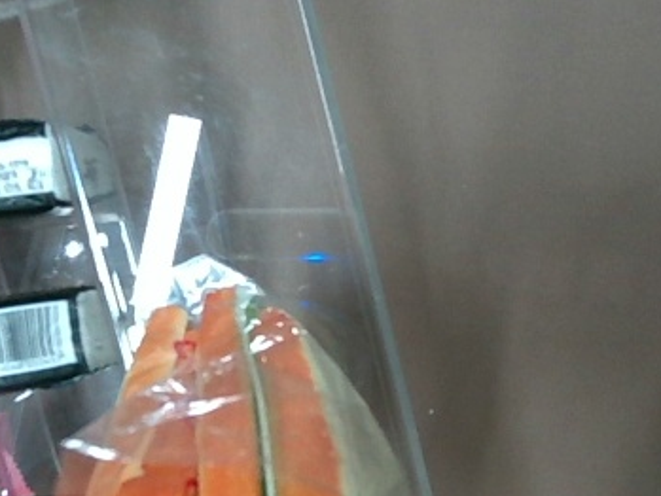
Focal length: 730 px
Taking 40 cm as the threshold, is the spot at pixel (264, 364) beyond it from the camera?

no

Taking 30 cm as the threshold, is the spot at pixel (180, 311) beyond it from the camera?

no

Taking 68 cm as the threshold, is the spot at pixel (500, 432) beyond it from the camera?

no

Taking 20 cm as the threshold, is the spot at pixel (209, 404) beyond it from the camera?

no

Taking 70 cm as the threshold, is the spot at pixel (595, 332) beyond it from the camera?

no

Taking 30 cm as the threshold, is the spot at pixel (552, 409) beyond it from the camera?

yes

